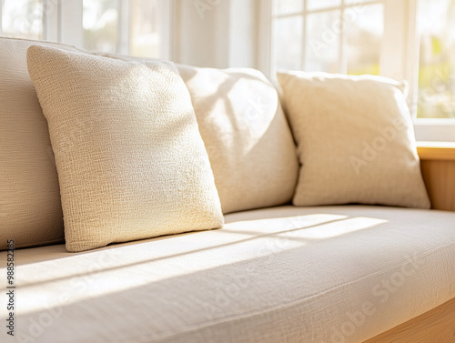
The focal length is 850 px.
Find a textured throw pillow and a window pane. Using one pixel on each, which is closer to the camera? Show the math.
Textured throw pillow: at (124, 147), depth ≈ 206.4 cm
Window pane: at (364, 39), depth ≈ 331.2 cm
Comparison: 206.4 < 331.2
Answer: textured throw pillow
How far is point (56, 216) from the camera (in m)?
2.092
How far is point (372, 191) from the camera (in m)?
2.653
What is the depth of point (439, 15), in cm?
311.3
